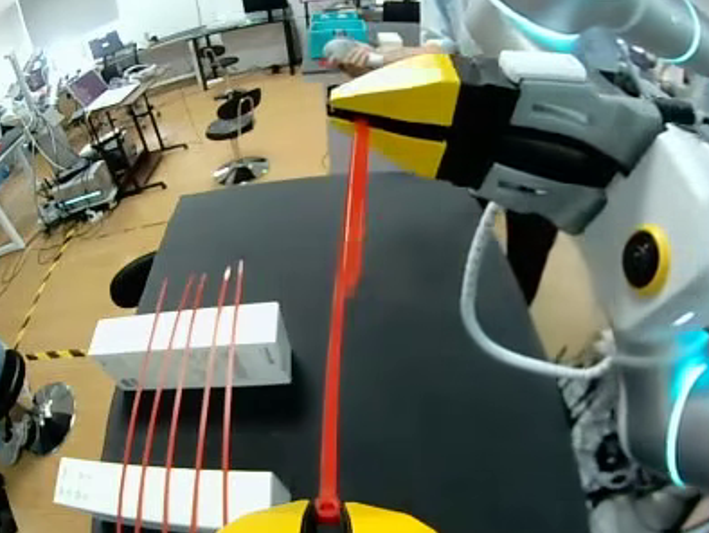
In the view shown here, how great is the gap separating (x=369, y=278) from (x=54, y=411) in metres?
1.60

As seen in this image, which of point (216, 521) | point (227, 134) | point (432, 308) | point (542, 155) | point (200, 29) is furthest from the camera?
point (200, 29)

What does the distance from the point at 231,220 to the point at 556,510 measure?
78.9cm

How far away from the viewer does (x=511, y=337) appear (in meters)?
0.56

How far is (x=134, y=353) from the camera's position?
1.410 feet

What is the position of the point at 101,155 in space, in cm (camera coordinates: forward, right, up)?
(218.8, -173.2, 87.5)

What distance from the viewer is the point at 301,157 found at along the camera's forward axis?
2.57 metres

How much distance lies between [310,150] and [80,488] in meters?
2.57

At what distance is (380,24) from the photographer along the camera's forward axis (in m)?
2.55

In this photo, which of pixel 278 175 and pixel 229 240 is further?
pixel 278 175

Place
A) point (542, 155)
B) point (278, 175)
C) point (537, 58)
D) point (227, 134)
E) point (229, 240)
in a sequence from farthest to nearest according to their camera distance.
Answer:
point (278, 175) → point (227, 134) → point (229, 240) → point (542, 155) → point (537, 58)

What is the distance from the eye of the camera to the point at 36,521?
0.88 m

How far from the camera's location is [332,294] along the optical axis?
0.63 meters

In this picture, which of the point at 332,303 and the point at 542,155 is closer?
the point at 542,155

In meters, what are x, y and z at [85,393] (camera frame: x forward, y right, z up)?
(1.333, -1.213, -0.514)

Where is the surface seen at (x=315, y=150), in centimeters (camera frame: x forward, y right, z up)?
(262.8, -26.3, 83.6)

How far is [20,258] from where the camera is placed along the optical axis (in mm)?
2084

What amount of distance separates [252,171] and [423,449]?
2.32 m

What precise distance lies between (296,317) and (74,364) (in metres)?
1.55

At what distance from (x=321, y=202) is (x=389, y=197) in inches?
5.80

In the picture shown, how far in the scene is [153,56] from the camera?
3.82 metres

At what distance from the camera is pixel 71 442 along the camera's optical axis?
1162 millimetres

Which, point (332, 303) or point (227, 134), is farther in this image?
point (227, 134)
